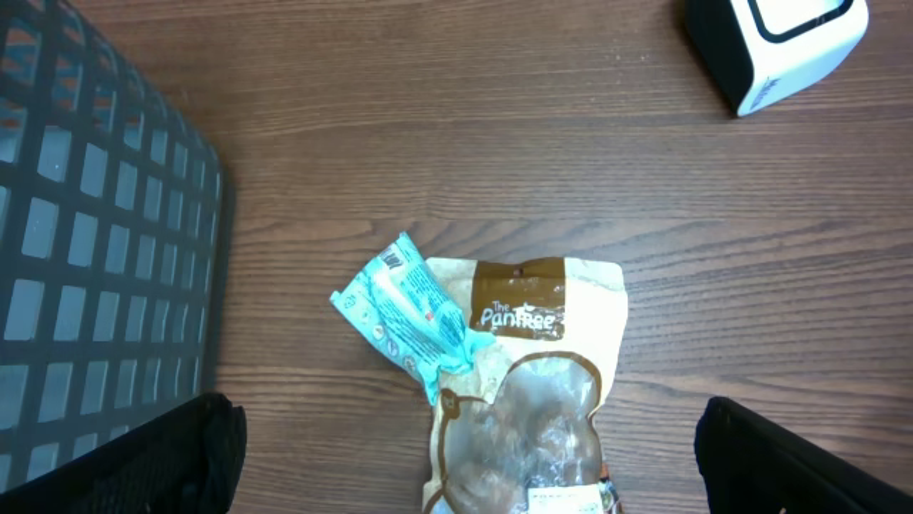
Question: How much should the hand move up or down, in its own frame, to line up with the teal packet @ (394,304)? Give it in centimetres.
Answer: down: 11 cm

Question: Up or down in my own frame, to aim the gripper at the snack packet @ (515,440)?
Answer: down

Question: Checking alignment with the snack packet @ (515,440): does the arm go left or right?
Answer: right

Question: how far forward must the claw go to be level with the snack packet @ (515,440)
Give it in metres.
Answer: 0.16 m

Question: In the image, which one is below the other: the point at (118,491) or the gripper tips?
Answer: the point at (118,491)

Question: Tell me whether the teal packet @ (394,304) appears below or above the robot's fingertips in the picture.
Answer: above

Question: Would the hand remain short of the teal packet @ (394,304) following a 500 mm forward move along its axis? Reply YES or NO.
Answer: NO

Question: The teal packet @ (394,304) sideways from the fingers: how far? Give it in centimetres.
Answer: left: 5 cm

